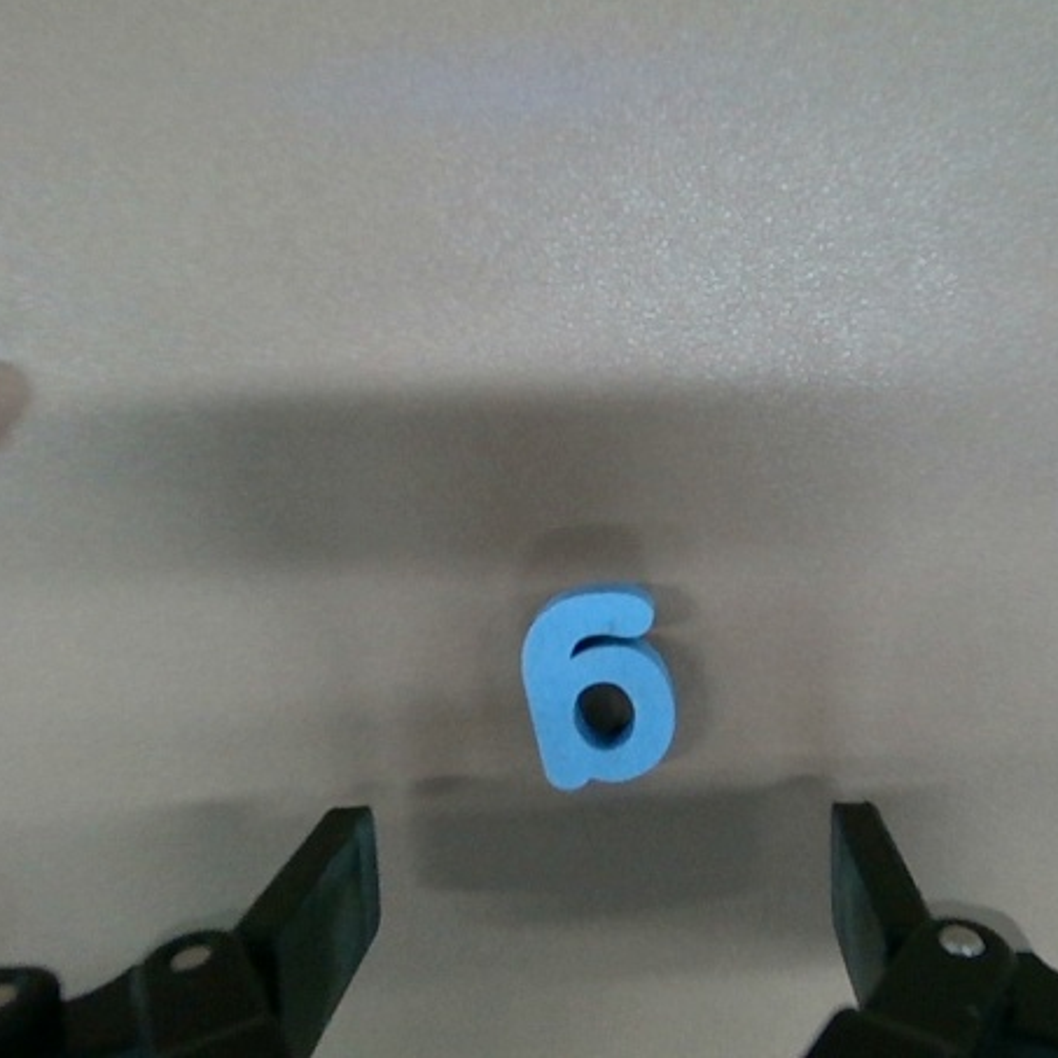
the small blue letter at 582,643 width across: 2.3 centimetres
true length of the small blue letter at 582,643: 3.3 centimetres
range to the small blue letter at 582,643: 15.0 centimetres
